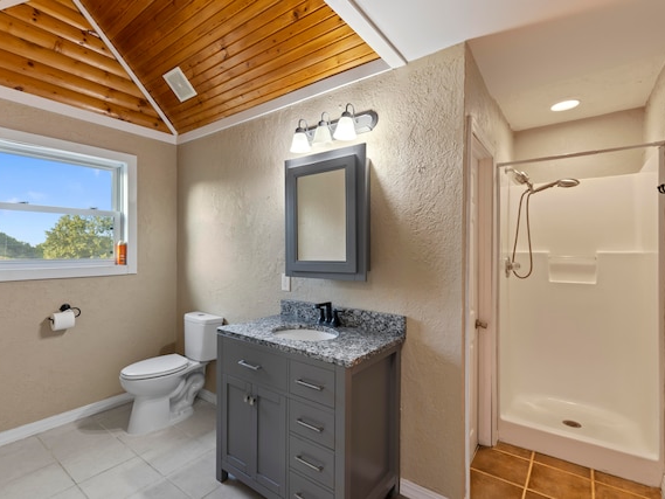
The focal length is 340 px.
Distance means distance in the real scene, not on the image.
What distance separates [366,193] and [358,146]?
0.86ft

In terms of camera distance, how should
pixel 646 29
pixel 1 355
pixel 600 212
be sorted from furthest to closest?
pixel 600 212
pixel 1 355
pixel 646 29

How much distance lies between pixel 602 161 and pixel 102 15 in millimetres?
3847

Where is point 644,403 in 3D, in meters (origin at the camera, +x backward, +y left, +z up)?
(-2.42, -2.15, -1.06)

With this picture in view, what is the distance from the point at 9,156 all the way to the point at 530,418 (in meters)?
4.10

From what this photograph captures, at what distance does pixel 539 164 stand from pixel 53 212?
12.8 ft

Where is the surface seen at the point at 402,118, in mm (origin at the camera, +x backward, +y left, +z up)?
(-1822, -368, 693)

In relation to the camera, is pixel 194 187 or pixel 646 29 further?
pixel 194 187

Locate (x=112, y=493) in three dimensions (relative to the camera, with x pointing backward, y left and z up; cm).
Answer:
(-176, 115, -128)

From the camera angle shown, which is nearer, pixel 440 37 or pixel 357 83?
pixel 440 37

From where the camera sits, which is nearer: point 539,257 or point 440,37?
point 440,37

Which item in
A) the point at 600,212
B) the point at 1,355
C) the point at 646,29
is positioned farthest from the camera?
the point at 600,212

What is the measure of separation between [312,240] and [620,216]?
7.62ft

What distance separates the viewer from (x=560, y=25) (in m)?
1.51

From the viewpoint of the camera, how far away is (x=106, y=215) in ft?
9.15

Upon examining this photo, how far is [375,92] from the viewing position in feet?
6.29

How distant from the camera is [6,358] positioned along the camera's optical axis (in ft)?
7.26

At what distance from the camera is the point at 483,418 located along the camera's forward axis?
7.47 feet

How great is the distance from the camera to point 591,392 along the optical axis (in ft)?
8.64

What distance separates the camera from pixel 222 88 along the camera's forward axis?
2488 millimetres

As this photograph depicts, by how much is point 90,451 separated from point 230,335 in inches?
51.3

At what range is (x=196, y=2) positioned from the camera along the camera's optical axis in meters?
2.03

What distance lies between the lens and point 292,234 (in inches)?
84.8
